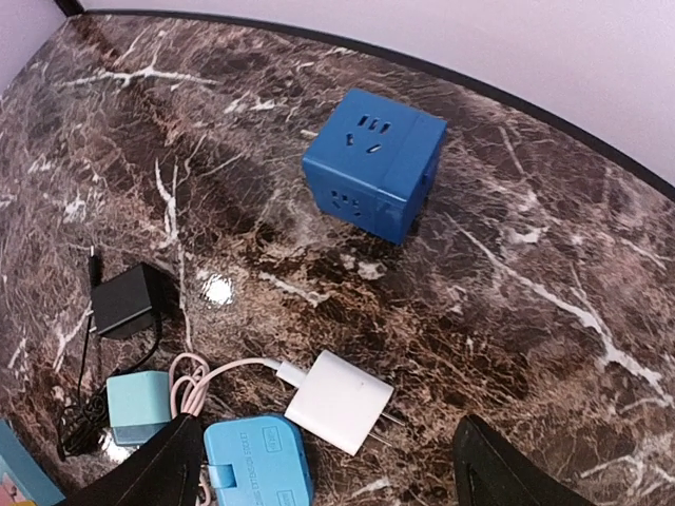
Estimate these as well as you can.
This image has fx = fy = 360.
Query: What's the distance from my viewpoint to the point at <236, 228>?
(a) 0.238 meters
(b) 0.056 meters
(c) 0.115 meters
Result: (a)
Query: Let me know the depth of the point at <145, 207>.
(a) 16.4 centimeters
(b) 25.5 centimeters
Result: (b)
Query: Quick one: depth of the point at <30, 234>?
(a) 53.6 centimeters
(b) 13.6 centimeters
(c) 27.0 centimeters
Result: (c)
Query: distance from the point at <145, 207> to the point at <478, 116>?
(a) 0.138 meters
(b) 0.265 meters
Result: (b)
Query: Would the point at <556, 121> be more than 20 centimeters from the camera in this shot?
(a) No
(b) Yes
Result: (b)
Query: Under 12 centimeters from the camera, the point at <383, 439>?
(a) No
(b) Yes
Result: (a)
